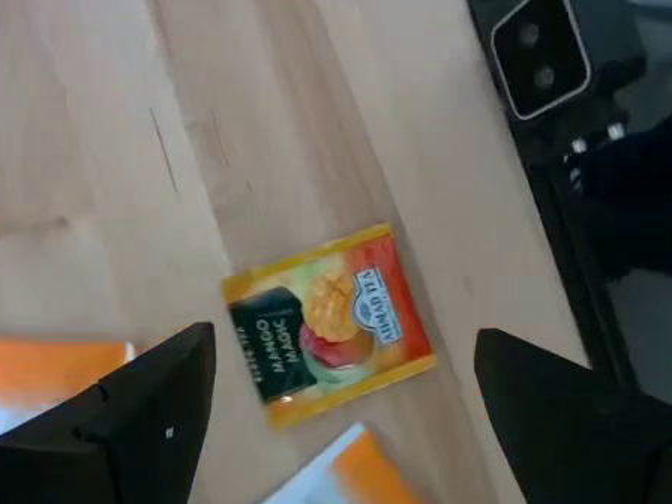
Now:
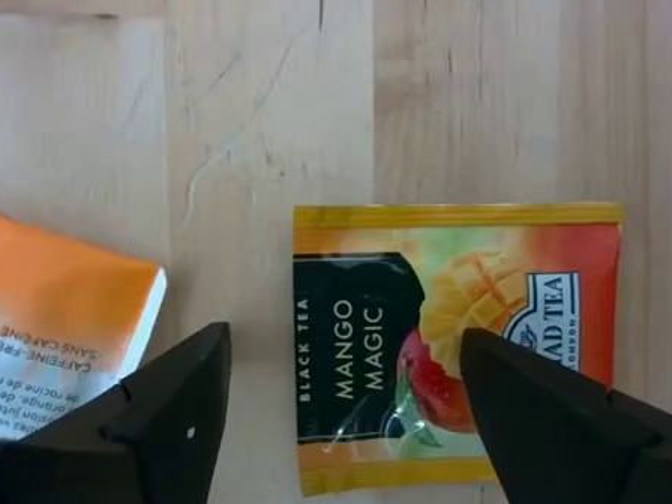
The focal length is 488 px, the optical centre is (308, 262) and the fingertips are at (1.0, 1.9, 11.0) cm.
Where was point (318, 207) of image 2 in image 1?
[233, 276]
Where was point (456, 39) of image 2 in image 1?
[250, 176]
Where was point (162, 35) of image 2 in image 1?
[96, 223]
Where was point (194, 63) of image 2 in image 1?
[115, 233]
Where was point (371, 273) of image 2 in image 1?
[270, 301]
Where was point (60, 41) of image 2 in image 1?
[40, 243]
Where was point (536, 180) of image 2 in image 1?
[316, 232]
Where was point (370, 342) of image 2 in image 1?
[282, 338]
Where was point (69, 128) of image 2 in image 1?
[57, 286]
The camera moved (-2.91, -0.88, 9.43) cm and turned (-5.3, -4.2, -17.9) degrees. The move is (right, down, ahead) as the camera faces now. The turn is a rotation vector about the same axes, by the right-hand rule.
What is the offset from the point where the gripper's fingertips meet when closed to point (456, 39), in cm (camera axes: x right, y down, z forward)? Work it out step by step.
In image 1: (250, 176)
Lens distortion: small
Without the rotation = (250, 176) rotated by (5.3, 4.2, 17.9) degrees = (321, 121)
Parallax in x = 321 - 456 = -135 px
Pixels from centre = 321 - 308 = 13 px
Depth = (focal length × move right - pixels from centre × move ahead) / parallax = (488 × (-2.91) - 13 × 9.43) / (-135) = (-1420.08 - 122.59) / (-135) = -1542.67 / (-135) = 11.4 cm
Right of the camera = (x - centre x) × depth / focal length = (456 - 308) × 11.4 / 488 = 3.5 cm
Down from the camera = (y - centre y) × depth / focal length = (39 - 262) × 11.4 / 488 = -5.2 cm
From the fingertips = (right, down, depth) - fingertips = (3.5, -5.2, 11.4) - (1.0, 1.9, 11.0) = (2.5, -7.1, 0.4) cm
Between the fingers? no
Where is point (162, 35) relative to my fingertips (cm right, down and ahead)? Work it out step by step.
In image 1: (96, 223)
Lens distortion: small
Without the rotation = (96, 223) rotated by (5.3, 4.2, 17.9) degrees = (162, 122)
Parallax in y = 122 - 35 = 87 px
Pixels from centre = 122 - 262 = -140 px
Depth = (focal length × move down - pixels from centre × move ahead) / parallax = (488 × (-0.88) - (-140) × 9.43) / 87 = (-429.44 - (-1320.2)) / 87 = 890.76 / 87 = 10.2 cm
Right of the camera = (x - centre x) × depth / focal length = (162 - 308) × 10.2 / 488 = -3.1 cm
Down from the camera = (y - centre y) × depth / focal length = (35 - 262) × 10.2 / 488 = -4.7 cm
From the fingertips = (right, down, depth) - fingertips = (-3.1, -4.7, 10.2) - (1.0, 1.9, 11.0) = (-4.1, -6.6, -0.8) cm
Between the fingers? no
